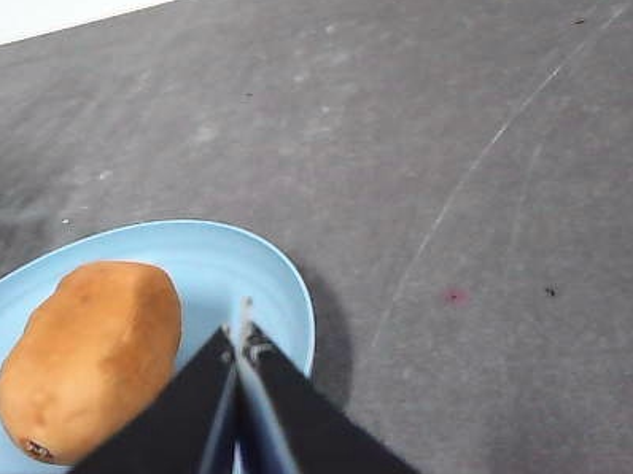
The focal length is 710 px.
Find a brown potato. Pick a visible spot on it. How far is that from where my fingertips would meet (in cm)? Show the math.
Where the fingertips would meet: pixel (239, 342), depth ≈ 13.4 cm
Brown potato: pixel (91, 361), depth ≈ 25.8 cm
Ahead = object depth − fingertip depth = 25.8 − 13.4 = 12.4 cm
Right of the fingertips ≈ -5.3 cm
Down from the fingertips ≈ 3.1 cm
Total distance = √(ahead² + right² + down²) = √(12.4² + (-5.3)² + 3.1²) = 13.8 cm
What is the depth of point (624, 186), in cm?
32.4
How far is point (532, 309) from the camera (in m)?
0.28
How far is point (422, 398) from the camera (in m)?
0.27
